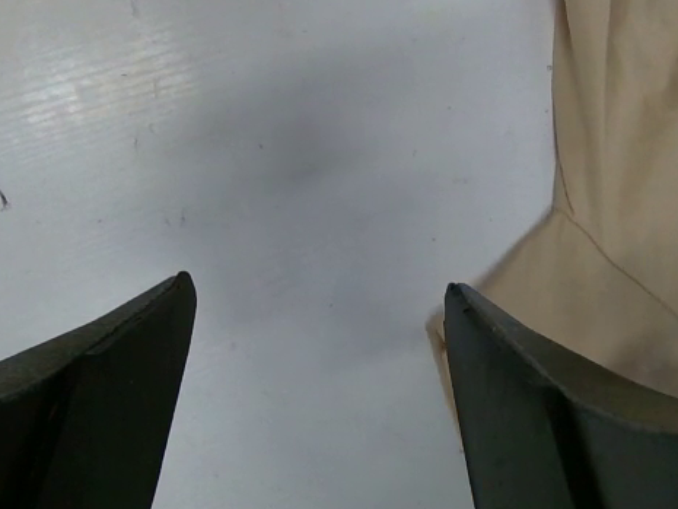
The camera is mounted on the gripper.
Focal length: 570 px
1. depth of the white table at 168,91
26cm
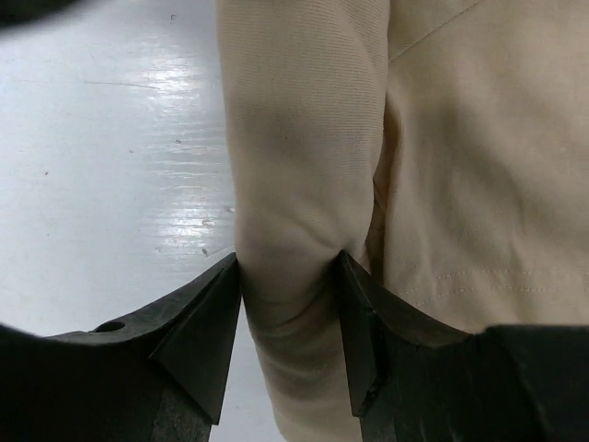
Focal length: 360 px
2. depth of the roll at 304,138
12cm
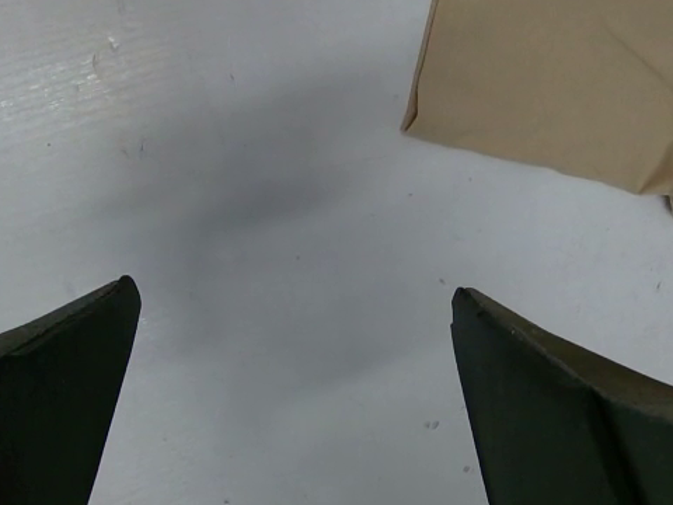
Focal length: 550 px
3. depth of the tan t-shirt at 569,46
28cm
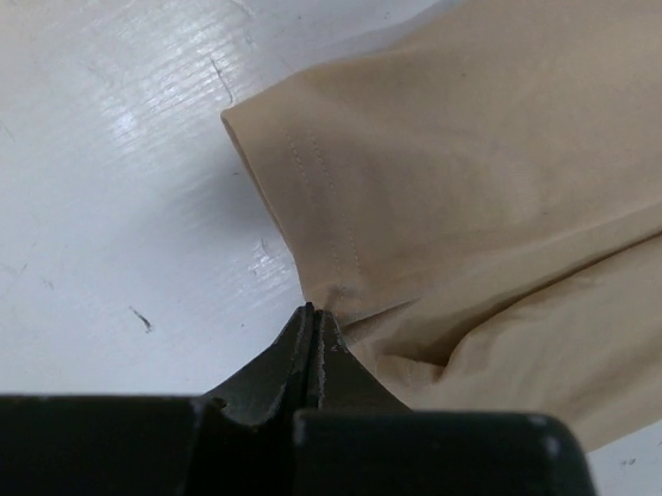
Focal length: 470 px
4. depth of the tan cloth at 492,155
18cm
